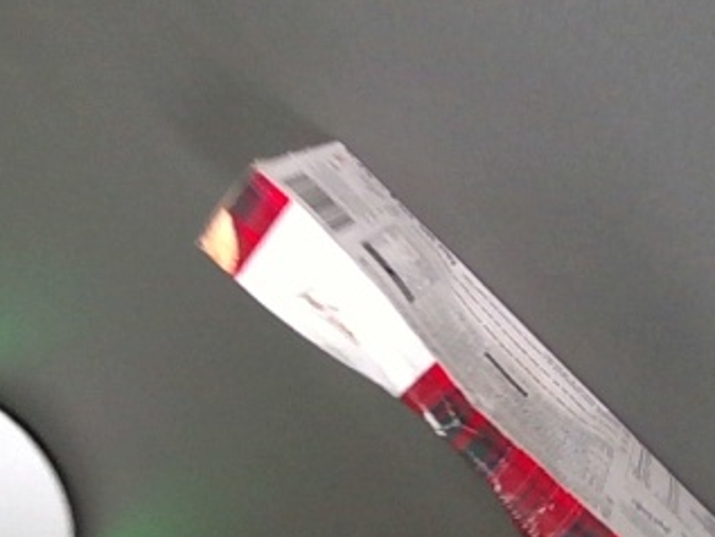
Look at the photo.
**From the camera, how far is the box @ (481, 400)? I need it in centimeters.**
~29.9 cm.

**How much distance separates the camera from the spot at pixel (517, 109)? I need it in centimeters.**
~34.4 cm.

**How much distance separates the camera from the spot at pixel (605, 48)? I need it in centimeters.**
~32.6 cm.

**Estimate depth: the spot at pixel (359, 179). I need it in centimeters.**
~35.7 cm.

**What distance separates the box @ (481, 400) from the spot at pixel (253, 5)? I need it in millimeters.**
~190 mm.

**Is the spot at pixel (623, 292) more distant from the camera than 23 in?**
No.

